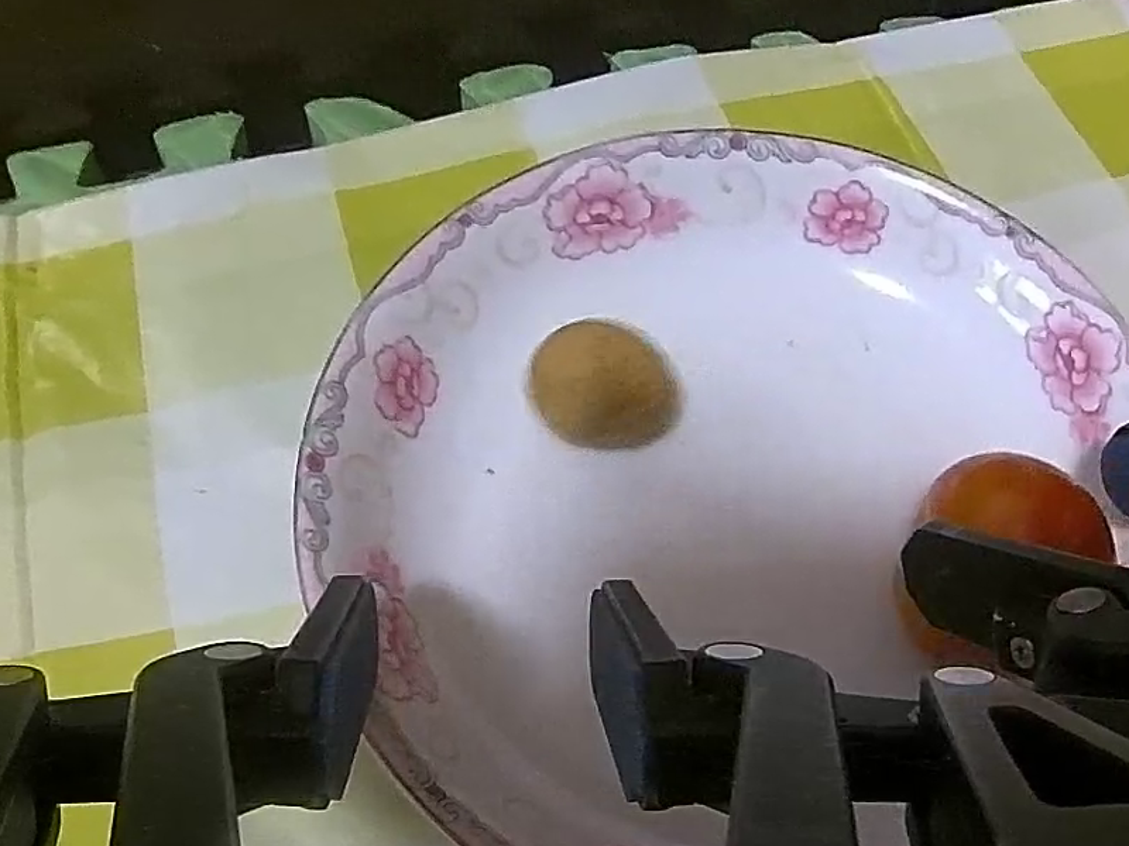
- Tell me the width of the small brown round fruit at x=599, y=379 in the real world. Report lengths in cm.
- Best guess: 3.3cm.
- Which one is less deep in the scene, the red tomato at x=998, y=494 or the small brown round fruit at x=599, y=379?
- Going with the red tomato.
